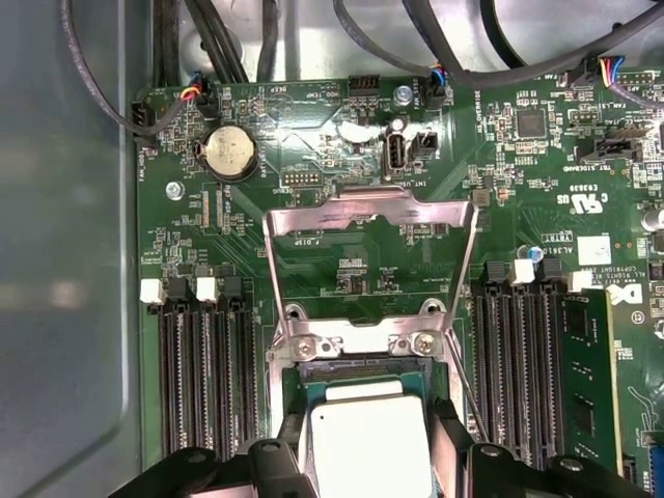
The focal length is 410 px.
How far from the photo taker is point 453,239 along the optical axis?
16.6cm

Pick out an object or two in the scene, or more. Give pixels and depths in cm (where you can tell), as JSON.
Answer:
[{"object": "cover", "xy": [368, 213]}, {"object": "socket", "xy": [353, 371], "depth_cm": 15.7}]

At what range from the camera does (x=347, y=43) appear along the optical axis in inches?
7.24

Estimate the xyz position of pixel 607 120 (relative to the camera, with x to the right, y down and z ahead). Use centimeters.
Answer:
(11.4, -5.6, 16.7)

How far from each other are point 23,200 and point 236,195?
0.073m

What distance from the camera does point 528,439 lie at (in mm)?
158

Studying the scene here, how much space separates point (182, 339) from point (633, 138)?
0.199 m

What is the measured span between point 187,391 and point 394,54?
169 mm

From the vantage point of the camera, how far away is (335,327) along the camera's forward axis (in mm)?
157

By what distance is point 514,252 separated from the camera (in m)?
0.165

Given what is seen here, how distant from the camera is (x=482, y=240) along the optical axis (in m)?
0.165

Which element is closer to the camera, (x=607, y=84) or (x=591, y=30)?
(x=607, y=84)

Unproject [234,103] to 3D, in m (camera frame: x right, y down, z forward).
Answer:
(-0.039, -0.063, 0.169)

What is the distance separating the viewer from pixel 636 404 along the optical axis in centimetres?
16.2

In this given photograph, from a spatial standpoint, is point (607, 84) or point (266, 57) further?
point (266, 57)

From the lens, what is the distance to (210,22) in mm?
179

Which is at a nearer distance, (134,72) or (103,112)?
(103,112)

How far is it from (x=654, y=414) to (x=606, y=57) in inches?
5.49
